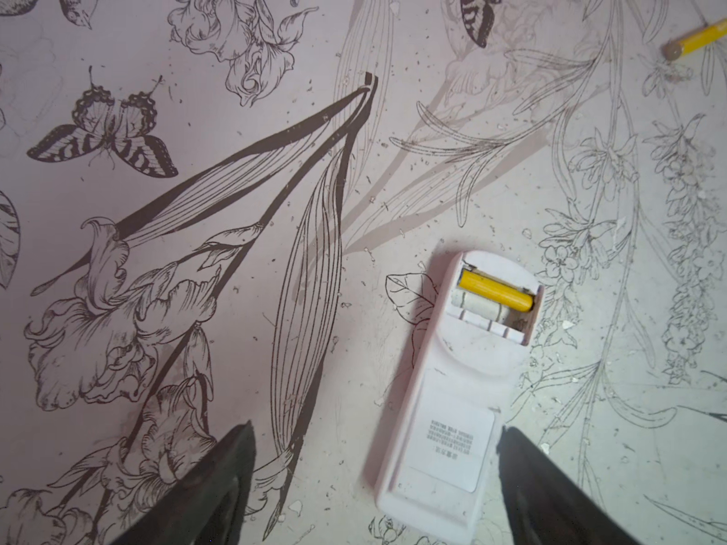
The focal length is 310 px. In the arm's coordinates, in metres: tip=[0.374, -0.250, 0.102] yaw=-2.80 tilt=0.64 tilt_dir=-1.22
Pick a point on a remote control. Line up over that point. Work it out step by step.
Remote control: at (457, 395)
Spot straight below the gripper: (372, 388)
Offset right in the image ~ 0.047 m
Offset up in the image ~ -0.002 m
Image right, in the arm's axes = (cos(yaw), sin(yaw)) = (cos(-2.80), sin(-2.80)) = (-0.942, -0.335)
Image up, in the arm's axes = (-sin(yaw), cos(yaw)) = (0.335, -0.942)
Move = offset right * image right + offset up * image up = 0.047 * (-0.942, -0.335) + (-0.002) * (0.335, -0.942) = (-0.045, -0.014) m
Goal = tip + move = (0.374, -0.250) + (-0.045, -0.014) = (0.329, -0.264) m
Distance to move = sqrt((-0.045)**2 + (-0.014)**2) = 0.047 m
Lined up before moving (within 0.02 m)? 0.047 >= 0.02, so no
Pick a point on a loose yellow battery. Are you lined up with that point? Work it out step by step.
Loose yellow battery: at (697, 38)
Spot straight below the gripper: (372, 388)
Offset right in the image ~ 0.222 m
Offset up in the image ~ 0.213 m
Image right, in the arm's axes = (cos(yaw), sin(yaw)) = (cos(-2.80), sin(-2.80)) = (-0.942, -0.335)
Image up, in the arm's axes = (-sin(yaw), cos(yaw)) = (0.335, -0.942)
Move = offset right * image right + offset up * image up = 0.222 * (-0.942, -0.335) + 0.213 * (0.335, -0.942) = (-0.138, -0.275) m
Goal = tip + move = (0.374, -0.250) + (-0.138, -0.275) = (0.236, -0.525) m
Distance to move = sqrt((-0.138)**2 + (-0.275)**2) = 0.308 m
Lined up (within 0.02 m)? 0.308 >= 0.02, so no
